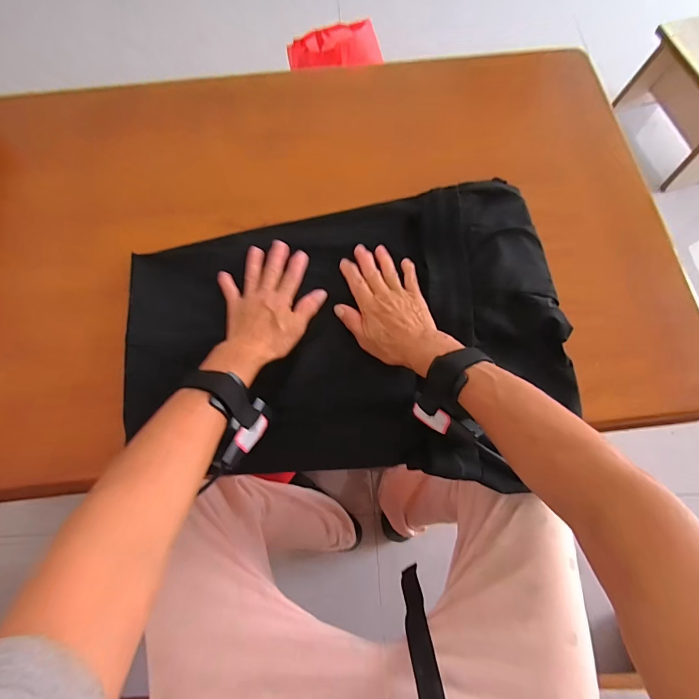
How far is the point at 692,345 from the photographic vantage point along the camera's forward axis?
420 mm

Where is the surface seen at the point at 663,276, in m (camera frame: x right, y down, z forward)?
(0.377, -0.088, 0.444)

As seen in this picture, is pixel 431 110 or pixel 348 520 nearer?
pixel 431 110

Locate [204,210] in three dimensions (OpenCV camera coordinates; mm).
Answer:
(-202, -194, 516)

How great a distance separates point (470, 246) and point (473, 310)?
0.076m

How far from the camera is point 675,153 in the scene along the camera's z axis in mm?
1039

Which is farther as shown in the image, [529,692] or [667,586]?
[529,692]

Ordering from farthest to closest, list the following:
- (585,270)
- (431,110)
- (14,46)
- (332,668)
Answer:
(14,46) > (431,110) > (585,270) > (332,668)

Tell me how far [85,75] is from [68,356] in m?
1.358

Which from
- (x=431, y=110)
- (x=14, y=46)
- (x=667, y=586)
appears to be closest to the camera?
(x=667, y=586)

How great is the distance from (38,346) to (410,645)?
0.587 meters

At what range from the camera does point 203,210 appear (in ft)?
1.697

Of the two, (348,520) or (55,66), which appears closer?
(348,520)

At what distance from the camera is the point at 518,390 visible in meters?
0.282

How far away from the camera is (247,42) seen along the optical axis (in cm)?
150.1

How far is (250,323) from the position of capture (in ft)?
1.260

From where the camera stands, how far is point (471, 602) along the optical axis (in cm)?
36.9

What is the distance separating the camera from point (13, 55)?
126.2 centimetres

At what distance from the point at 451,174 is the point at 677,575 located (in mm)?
495

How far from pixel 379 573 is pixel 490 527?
0.421 m

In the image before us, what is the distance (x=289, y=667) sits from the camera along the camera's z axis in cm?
35.8

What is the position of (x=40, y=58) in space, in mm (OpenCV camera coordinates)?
(-1068, -1007, 1279)

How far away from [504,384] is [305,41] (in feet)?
3.562
